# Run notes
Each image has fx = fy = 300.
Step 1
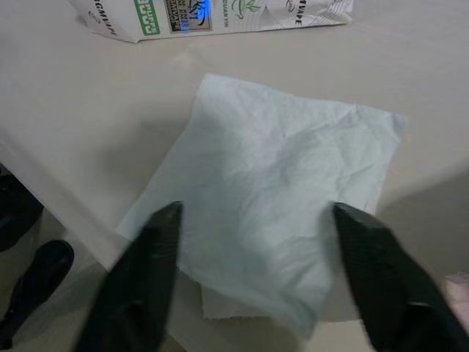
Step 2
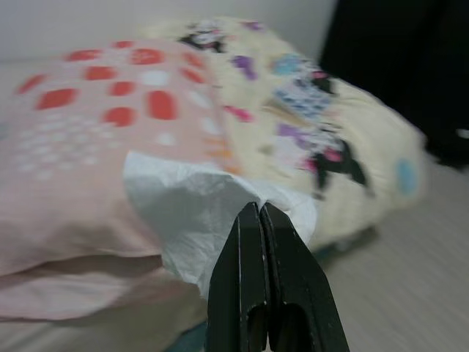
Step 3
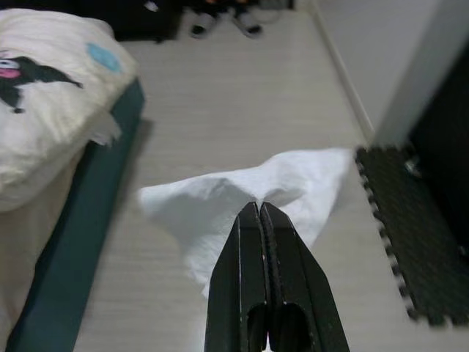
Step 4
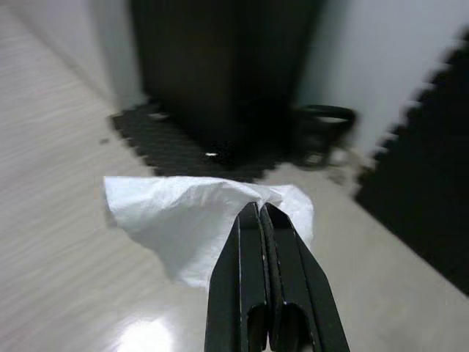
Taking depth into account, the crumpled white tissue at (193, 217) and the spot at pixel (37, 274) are 90.9 centimeters apart.
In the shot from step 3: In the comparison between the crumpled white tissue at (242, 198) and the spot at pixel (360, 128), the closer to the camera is the crumpled white tissue at (242, 198).
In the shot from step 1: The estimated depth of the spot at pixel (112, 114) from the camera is 16.3 centimeters.
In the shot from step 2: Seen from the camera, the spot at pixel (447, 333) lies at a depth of 86.1 centimeters.
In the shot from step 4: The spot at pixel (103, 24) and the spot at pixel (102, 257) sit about 70.7 centimeters from each other.
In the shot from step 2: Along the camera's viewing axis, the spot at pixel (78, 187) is 39.9 centimeters out.
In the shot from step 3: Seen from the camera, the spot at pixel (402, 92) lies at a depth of 88.0 centimeters.
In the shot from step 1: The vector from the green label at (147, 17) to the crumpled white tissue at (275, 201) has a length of 12.9 centimeters.
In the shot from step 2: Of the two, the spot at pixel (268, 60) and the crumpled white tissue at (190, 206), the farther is the spot at pixel (268, 60).
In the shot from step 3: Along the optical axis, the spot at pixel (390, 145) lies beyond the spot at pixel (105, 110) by 26.4 centimeters.
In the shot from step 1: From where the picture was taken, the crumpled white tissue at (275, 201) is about 12.1 centimeters away.
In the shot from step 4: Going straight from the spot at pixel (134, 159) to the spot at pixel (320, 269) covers 103.2 centimeters.
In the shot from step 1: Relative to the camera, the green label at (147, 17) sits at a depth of 16.9 centimeters.
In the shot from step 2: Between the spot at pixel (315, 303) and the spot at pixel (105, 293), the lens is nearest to the spot at pixel (315, 303).
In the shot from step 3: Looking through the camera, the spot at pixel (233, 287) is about 7.2 centimeters away.
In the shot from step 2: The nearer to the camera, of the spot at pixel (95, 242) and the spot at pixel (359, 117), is the spot at pixel (95, 242).
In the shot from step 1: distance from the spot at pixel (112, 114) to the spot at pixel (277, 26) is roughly 10.8 centimeters
